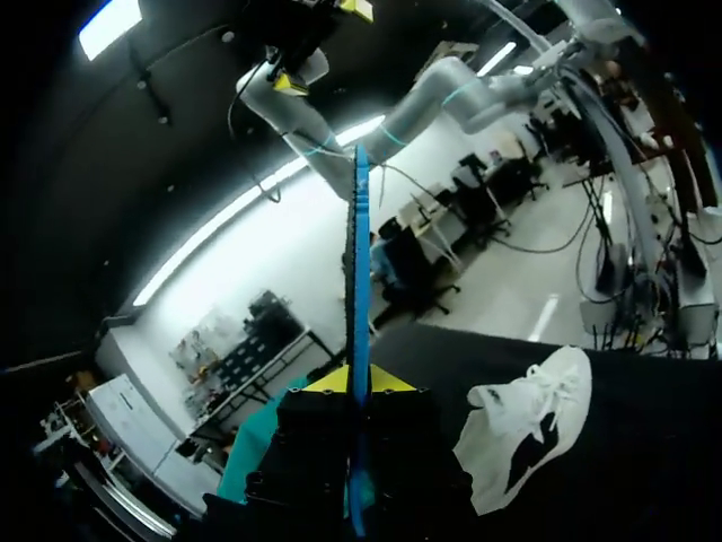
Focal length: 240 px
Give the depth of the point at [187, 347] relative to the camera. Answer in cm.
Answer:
265.8 centimeters
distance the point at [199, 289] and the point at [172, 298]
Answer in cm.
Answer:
52.9 centimeters
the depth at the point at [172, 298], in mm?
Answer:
2673 millimeters
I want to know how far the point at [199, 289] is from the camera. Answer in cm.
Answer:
278.6 centimeters
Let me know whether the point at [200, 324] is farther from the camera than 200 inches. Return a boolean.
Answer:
false
